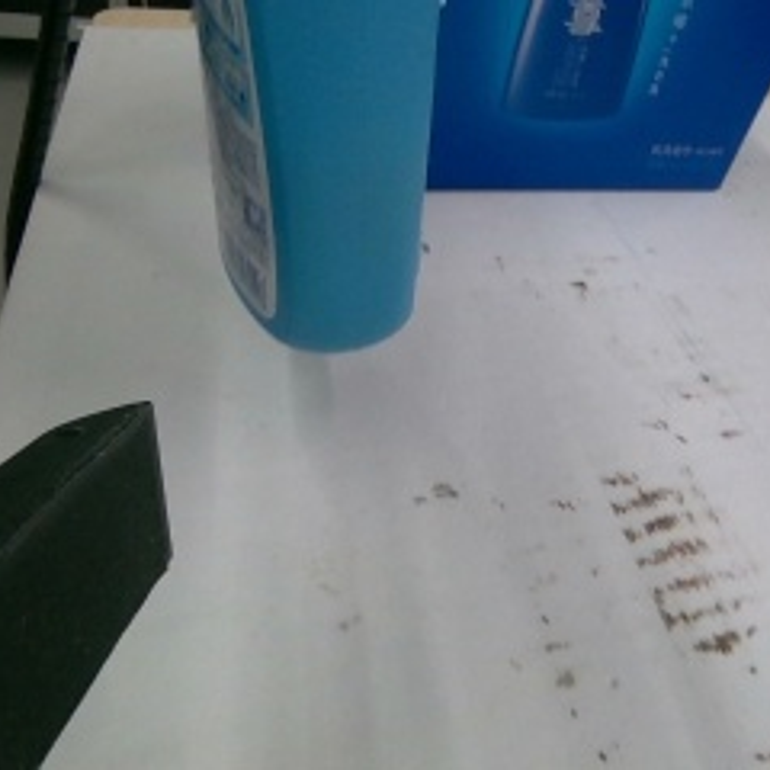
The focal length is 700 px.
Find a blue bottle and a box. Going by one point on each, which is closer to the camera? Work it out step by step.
Blue bottle: at (319, 68), depth ≈ 13.6 cm
Box: at (601, 91), depth ≈ 36.3 cm
Depths: 13.6 < 36.3
Answer: blue bottle
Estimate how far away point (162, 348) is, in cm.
28.3
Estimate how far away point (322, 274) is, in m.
0.171
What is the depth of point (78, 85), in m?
0.425
